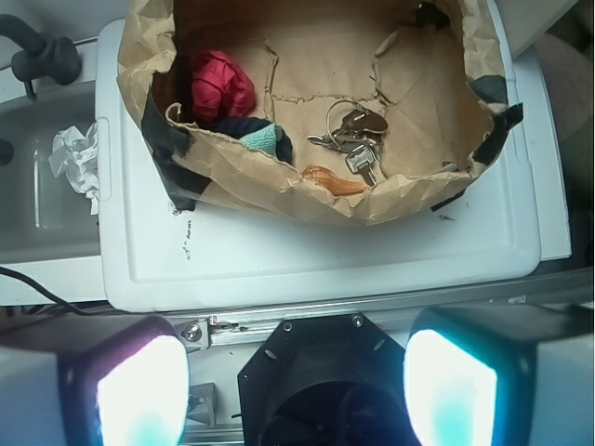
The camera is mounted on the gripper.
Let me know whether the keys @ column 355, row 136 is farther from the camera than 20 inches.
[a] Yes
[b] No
[b]
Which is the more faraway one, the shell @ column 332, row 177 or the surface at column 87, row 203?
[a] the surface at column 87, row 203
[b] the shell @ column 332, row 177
[a]
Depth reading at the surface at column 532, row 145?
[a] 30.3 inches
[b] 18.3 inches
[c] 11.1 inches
[c]
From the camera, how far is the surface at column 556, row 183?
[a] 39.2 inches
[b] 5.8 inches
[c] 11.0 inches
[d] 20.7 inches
[c]
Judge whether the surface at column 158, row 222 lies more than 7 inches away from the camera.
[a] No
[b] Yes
[b]
